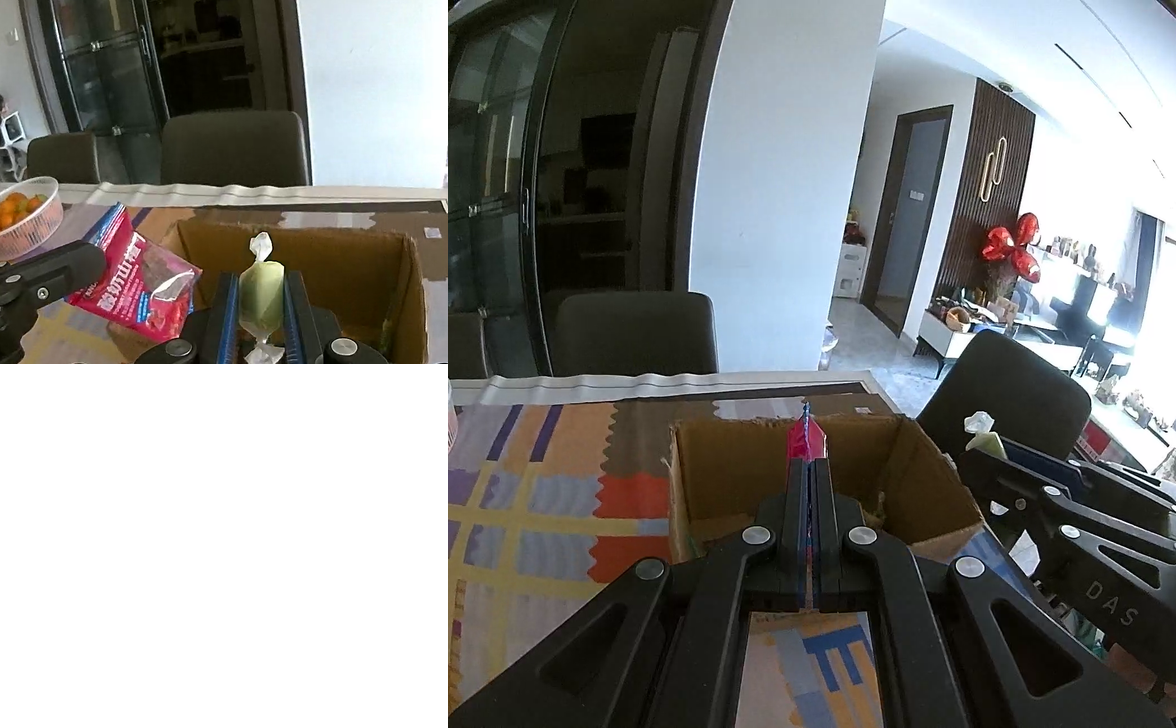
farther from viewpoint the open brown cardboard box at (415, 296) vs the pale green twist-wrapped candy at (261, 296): the open brown cardboard box
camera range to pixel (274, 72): 149 cm
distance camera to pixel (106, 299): 15 cm
